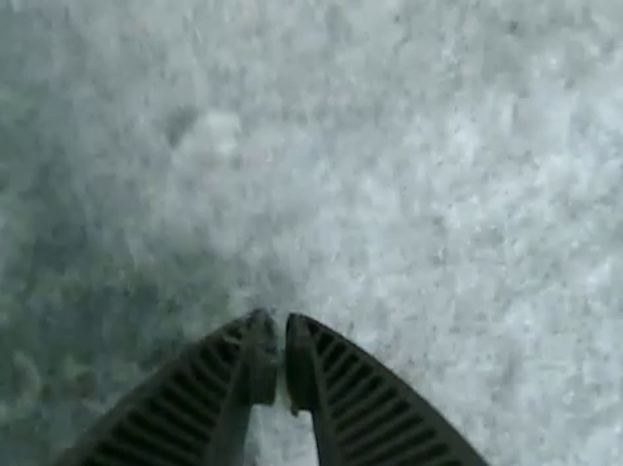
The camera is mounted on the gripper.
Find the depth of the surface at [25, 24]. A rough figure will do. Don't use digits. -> One hundred fifty millimetres
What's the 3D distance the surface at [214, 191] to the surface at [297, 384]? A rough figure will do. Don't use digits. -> Fifty-one millimetres
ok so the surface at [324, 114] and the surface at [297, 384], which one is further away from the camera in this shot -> The surface at [324, 114]
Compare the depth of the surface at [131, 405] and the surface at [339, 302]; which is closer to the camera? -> The surface at [131, 405]
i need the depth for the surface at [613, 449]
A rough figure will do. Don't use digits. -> One hundred thirty-one millimetres
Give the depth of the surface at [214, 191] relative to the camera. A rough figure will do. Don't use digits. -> One hundred forty-one millimetres
